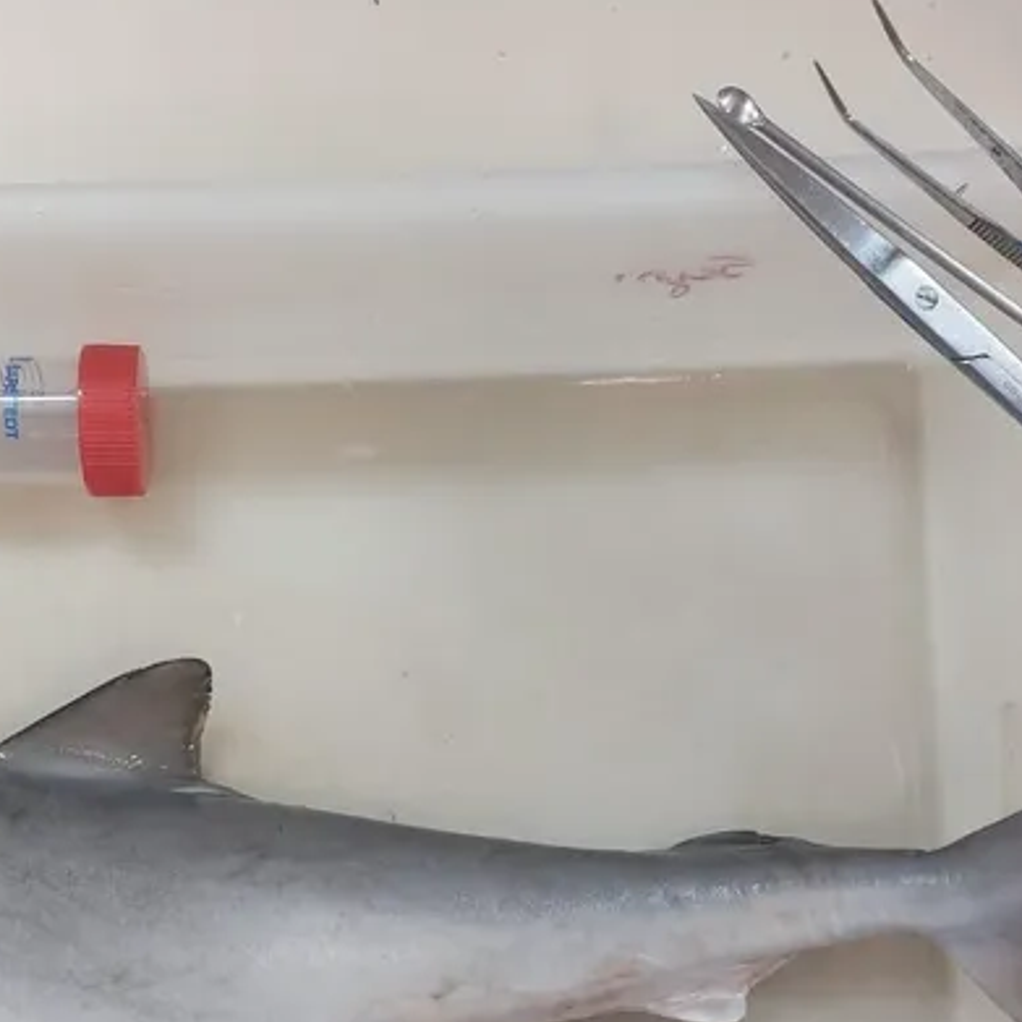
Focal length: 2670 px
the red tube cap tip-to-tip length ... 3.5 cm
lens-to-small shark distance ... 58.7 cm
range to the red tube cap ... 62.0 cm
